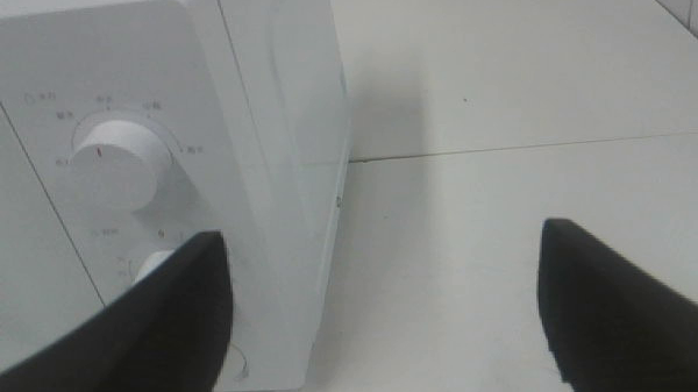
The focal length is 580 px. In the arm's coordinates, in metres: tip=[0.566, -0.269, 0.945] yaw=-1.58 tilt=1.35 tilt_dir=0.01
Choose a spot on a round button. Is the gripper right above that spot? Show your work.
Round button: pixel (120, 162)
Where the gripper would land: below the image
Gap right in the image ~ -0.105 m
Gap up in the image ~ 0.108 m
Image right, in the arm's axes = (cos(yaw), sin(yaw)) = (cos(-1.58), sin(-1.58)) = (-0.009, -1.000)
Image up, in the arm's axes = (-sin(yaw), cos(yaw)) = (1.000, -0.009)
Move = gap right * image right + gap up * image up = -0.105 * (-0.009, -1.000) + 0.108 * (1.000, -0.009) = (0.109, 0.104) m
Goal = tip + move = (0.566, -0.269) + (0.109, 0.104) = (0.675, -0.165) m
Distance to move = sqrt(0.109**2 + 0.104**2) = 0.151 m
Lined up (within 0.02 m)? 0.151 >= 0.02, so no
